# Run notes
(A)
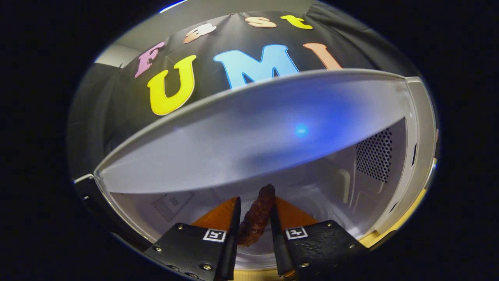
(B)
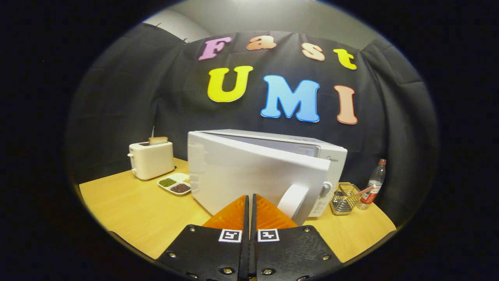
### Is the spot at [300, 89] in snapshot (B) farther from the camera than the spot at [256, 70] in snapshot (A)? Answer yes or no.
Yes

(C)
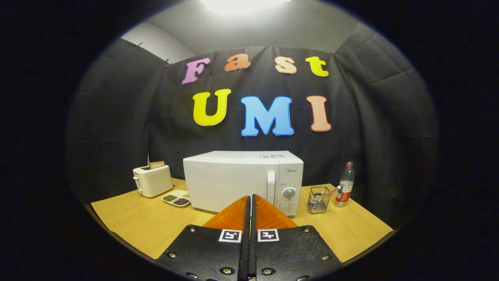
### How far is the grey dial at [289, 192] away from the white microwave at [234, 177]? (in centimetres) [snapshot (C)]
16.3

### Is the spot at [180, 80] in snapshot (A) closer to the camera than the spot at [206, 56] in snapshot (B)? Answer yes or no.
Yes

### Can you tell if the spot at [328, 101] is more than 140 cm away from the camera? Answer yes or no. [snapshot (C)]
No

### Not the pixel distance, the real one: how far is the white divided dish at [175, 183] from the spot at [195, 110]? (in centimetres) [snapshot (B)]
55.2

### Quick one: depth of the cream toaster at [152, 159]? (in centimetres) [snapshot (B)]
42.0

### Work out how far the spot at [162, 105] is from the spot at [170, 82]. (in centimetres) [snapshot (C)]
29.2

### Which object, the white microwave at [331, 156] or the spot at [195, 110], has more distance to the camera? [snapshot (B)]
spot at [195, 110]

